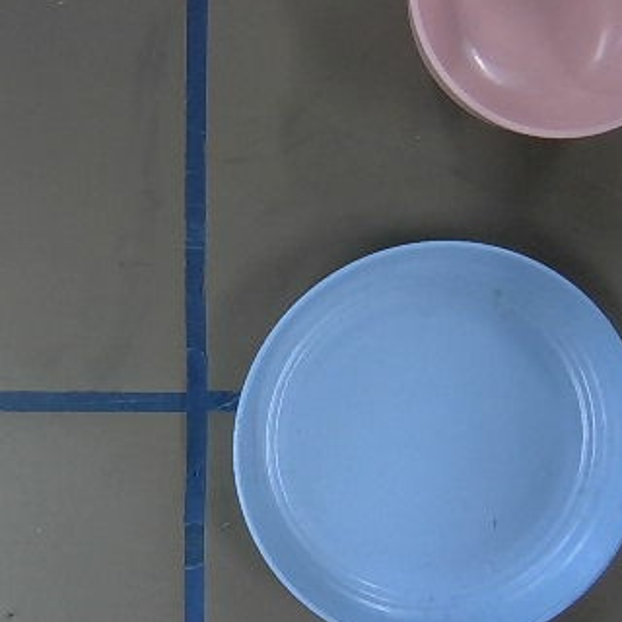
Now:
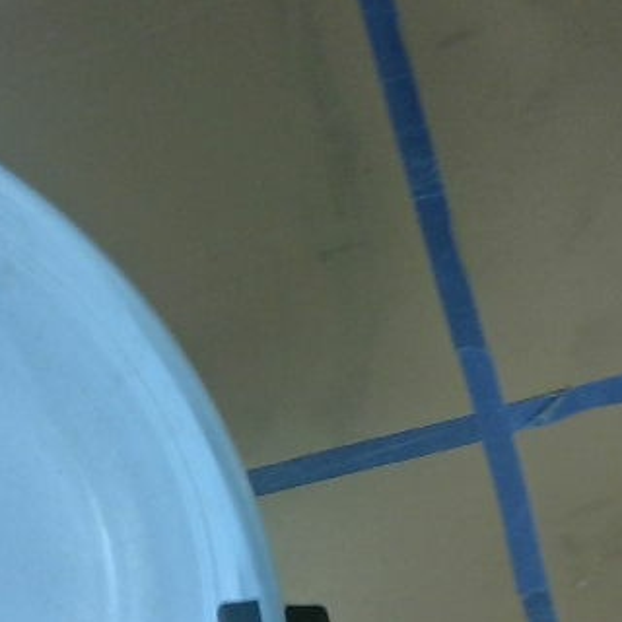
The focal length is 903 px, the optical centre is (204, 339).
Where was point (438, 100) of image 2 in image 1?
[215, 192]
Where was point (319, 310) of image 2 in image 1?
[110, 297]
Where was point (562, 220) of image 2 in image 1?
[268, 285]
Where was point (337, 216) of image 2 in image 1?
[137, 242]
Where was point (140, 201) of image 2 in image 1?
[20, 195]
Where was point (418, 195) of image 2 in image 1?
[189, 244]
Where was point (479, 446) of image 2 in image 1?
[184, 412]
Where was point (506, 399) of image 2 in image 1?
[208, 386]
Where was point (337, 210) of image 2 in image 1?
[138, 239]
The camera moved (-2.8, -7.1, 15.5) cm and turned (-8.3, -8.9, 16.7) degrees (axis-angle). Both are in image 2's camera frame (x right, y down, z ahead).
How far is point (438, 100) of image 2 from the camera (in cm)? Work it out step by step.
Match in image 1: (215, 192)
Lens distortion: small
Without the rotation = (215, 192) rotated by (8.3, 8.9, -16.7) degrees = (293, 35)
Shift in x = 293 - 438 = -145 px
Pixels from centre = 293 - 204 = 89 px
Depth = (focal length × move right - pixels from centre × move ahead) / shift = (903 × (-2.8) - 89 × 15.5) / (-145) = (-2528.4 - 1379.5) / (-145) = -3907.9 / (-145) = 27.0 cm
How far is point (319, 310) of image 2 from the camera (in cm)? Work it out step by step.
Match in image 1: (110, 297)
Lens distortion: small
Without the rotation = (110, 297) rotated by (8.3, 8.9, -16.7) degrees = (221, 175)
Shift in y = 175 - 310 = -135 px
Pixels from centre = 175 - 339 = -164 px
Depth = (focal length × move down - pixels from centre × move ahead) / shift = (903 × (-7.1) - (-164) × 15.5) / (-135) = (-6411.3 - (-2542)) / (-135) = -3869.3 / (-135) = 28.7 cm
